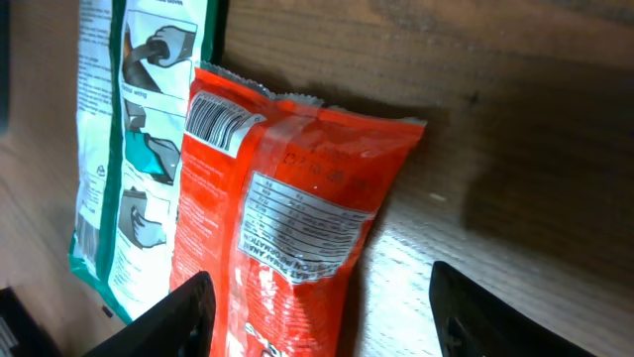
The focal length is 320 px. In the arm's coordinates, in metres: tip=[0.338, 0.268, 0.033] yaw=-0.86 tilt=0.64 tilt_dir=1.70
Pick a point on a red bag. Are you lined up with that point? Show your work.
Red bag: pixel (288, 228)
Going straight down, the gripper lands at: (353, 266)
Error right in the image ≈ -0.017 m
Error up in the image ≈ 0.016 m
Image right, in the arm's axes = (cos(yaw), sin(yaw)) = (cos(-0.86), sin(-0.86)) = (0.652, -0.758)
Image up, in the arm's axes = (-sin(yaw), cos(yaw)) = (0.758, 0.652)
Move = error right × image right + error up × image up = -0.017 × (0.652, -0.758) + 0.016 × (0.758, 0.652) = (0.001, 0.023) m
Goal = tip + move = (0.338, 0.268) + (0.001, 0.023) = (0.339, 0.291) m
Length of the move = √(0.001² + 0.023²) = 0.023 m
Lined up (within 0.02 m)? 0.023 ≥ 0.02, so no
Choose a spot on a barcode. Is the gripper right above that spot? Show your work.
Barcode: pixel (213, 121)
Going straight down, the gripper lands at: (353, 266)
Error right in the image ≈ -0.058 m
Error up in the image ≈ 0.054 m
Image right, in the arm's axes = (cos(yaw), sin(yaw)) = (cos(-0.86), sin(-0.86)) = (0.652, -0.758)
Image up, in the arm's axes = (-sin(yaw), cos(yaw)) = (0.758, 0.652)
Move = error right × image right + error up × image up = -0.058 × (0.652, -0.758) + 0.054 × (0.758, 0.652) = (0.003, 0.079) m
Goal = tip + move = (0.338, 0.268) + (0.003, 0.079) = (0.341, 0.347) m
Length of the move = √(0.003² + 0.079²) = 0.079 m
Lined up (within 0.02 m)? 0.079 ≥ 0.02, so no
